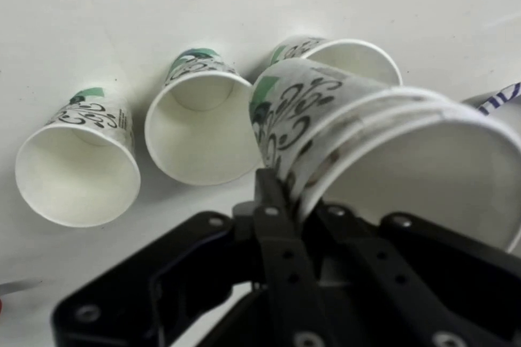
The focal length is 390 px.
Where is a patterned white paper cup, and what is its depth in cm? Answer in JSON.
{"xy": [78, 178], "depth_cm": 33.7}
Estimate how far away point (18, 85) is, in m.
0.353
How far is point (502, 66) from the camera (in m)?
0.386
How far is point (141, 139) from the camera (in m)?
0.390
